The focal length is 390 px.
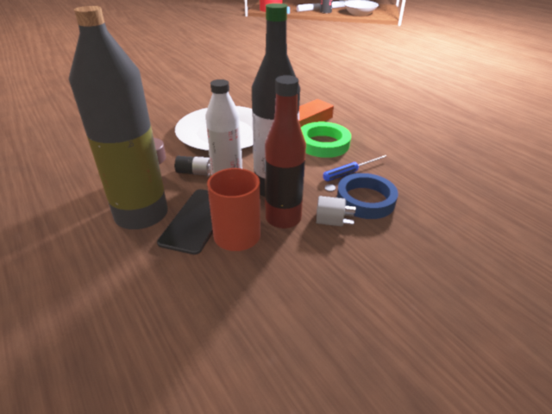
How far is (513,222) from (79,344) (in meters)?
0.66

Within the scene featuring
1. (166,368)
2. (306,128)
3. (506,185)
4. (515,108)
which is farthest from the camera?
(515,108)

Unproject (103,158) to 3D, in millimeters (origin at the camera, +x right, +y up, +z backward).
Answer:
(-239, 68, -547)

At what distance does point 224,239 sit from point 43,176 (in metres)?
0.41

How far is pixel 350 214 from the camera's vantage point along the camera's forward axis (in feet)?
2.12

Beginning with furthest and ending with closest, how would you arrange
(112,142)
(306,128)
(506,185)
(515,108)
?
(515,108), (306,128), (506,185), (112,142)

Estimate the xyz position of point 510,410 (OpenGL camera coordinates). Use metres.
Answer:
(0.244, -0.212, -0.410)

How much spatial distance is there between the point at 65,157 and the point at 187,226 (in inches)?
14.17

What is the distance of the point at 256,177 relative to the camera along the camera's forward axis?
0.57 meters

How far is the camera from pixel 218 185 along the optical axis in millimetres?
588

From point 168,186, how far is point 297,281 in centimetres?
31.7

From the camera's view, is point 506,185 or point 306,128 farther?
point 306,128

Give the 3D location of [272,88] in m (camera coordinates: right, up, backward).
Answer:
(-0.004, 0.173, -0.574)

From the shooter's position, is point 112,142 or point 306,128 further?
point 306,128

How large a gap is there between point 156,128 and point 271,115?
15.78 inches

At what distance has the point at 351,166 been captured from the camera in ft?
2.44

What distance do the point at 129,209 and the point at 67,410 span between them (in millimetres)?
283

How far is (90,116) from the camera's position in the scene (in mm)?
508

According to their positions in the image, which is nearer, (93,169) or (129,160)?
(129,160)

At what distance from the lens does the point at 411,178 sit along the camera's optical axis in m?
0.75

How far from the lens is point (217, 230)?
1.895ft

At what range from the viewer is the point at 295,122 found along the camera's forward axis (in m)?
0.54

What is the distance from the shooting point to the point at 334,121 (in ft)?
3.06
